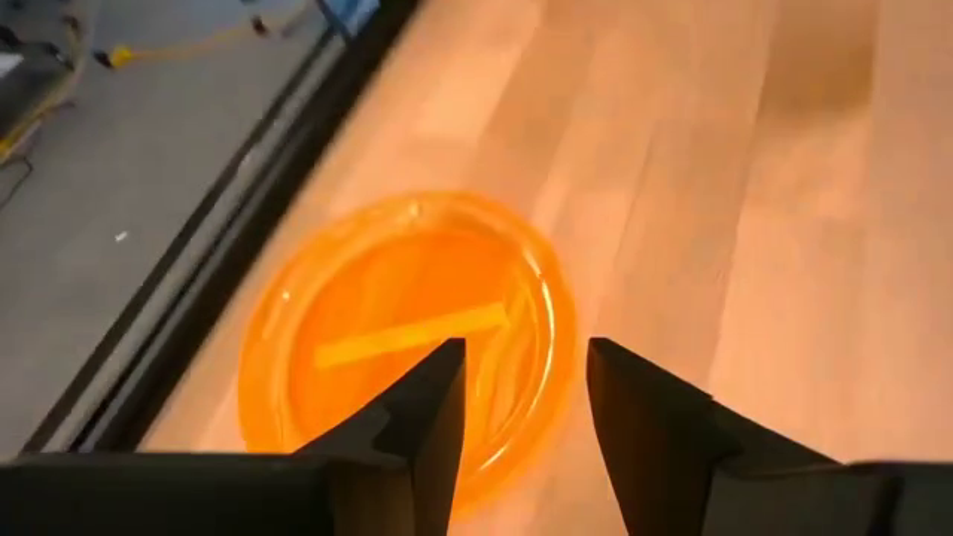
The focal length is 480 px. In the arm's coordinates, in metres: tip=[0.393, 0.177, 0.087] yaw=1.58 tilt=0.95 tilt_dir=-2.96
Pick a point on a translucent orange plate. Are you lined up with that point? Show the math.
Translucent orange plate: pixel (428, 270)
Spot straight below the gripper: (565, 450)
Gap right in the picture ≈ -0.060 m
Gap up in the picture ≈ 0.091 m
Picture right, in the arm's axes = (cos(yaw), sin(yaw)) = (cos(1.58), sin(1.58)) = (-0.009, 1.000)
Picture up, in the arm's axes = (-sin(yaw), cos(yaw)) = (-1.000, -0.009)
Move = gap right · picture right + gap up · picture up = -0.060 · (-0.009, 1.000) + 0.091 · (-1.000, -0.009) = (-0.090, -0.061) m
Goal = tip + move = (0.393, 0.177) + (-0.090, -0.061) = (0.303, 0.116) m
Length of the move = √((-0.090)² + (-0.061)²) = 0.109 m
Lined up (within 0.02 m)? 0.109 ≥ 0.02, so no
